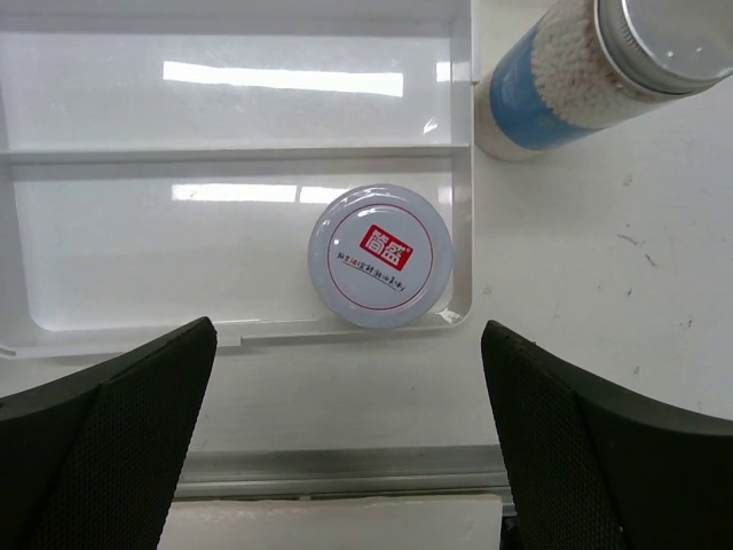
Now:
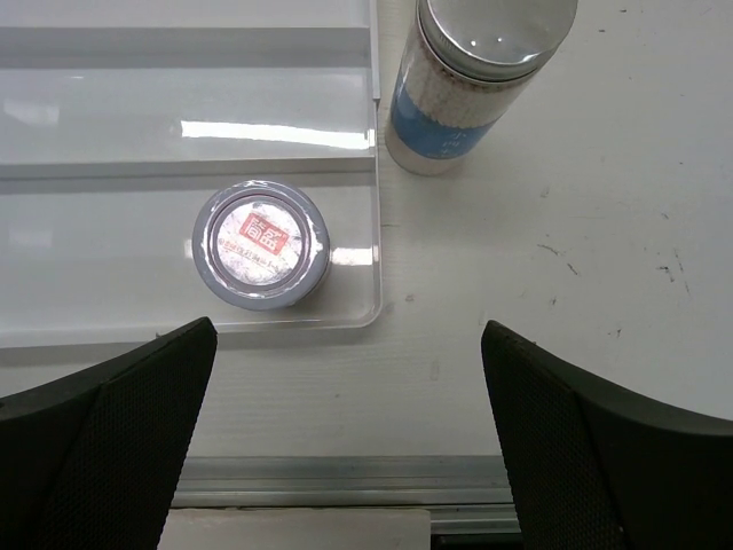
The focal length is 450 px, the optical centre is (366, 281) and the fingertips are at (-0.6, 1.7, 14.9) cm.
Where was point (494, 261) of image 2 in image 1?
[572, 253]
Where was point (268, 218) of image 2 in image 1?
[390, 230]
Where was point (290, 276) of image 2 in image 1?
[413, 293]
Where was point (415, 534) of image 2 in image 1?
[486, 517]
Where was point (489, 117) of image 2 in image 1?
[619, 121]
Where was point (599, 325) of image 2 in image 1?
[672, 317]
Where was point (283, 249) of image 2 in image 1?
[406, 263]
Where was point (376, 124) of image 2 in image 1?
[472, 109]
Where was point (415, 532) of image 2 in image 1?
[486, 515]
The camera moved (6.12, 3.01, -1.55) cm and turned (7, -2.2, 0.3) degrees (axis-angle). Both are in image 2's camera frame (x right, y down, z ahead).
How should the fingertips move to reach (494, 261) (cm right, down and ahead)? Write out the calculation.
Same point in image 1: (572, 253)
Lens distortion: small
Without the rotation = (572, 253) rotated by (-7, 2.2, -0.3) degrees = (593, 307)
Parallax in x = 593 − 494 = 99 px
Pixels from centre = 593 − 366 = 227 px
Depth = (focal length × move right − pixels from centre × move ahead) ÷ parallax = (450 × 6.12 − 227 × (-1.55)) ÷ 99 = (2754 − (-351.85)) ÷ 99 = 3105.85 ÷ 99 = 31.4 cm
Right of the camera = (x − centre x) × depth ÷ focal length = (494 − 366) × 31.4 ÷ 450 = 8.9 cm
Down from the camera = (y − centre y) × depth ÷ focal length = (261 − 281) × 31.4 ÷ 450 = -1.4 cm
Offset = (right, down, depth) − fingertips = (8.9, -1.4, 31.4) − (-0.6, 1.7, 14.9) = (9.5, -3.1, 16.5) cm
Is that point where the fingertips would close? no
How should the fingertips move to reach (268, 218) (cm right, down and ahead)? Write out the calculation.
Same point in image 1: (390, 230)
Lens distortion: small
Without the rotation = (390, 230) rotated by (-7, 2.2, -0.3) degrees = (407, 285)
Parallax in x = 407 − 268 = 139 px
Pixels from centre = 407 − 366 = 41 px
Depth = (focal length × move right − pixels from centre × move ahead) ÷ parallax = (450 × 6.12 − 41 × (-1.55)) ÷ 139 = (2754 − (-63.55)) ÷ 139 = 2817.55 ÷ 139 = 20.3 cm
Right of the camera = (x − centre x) × depth ÷ focal length = (268 − 366) × 20.3 ÷ 450 = -4.4 cm
Down from the camera = (y − centre y) × depth ÷ focal length = (218 − 281) × 20.3 ÷ 450 = -2.8 cm
Offset = (right, down, depth) − fingertips = (-4.4, -2.8, 20.3) − (-0.6, 1.7, 14.9) = (-3.8, -4.5, 5.4) cm
Is that point where the fingertips would close? no
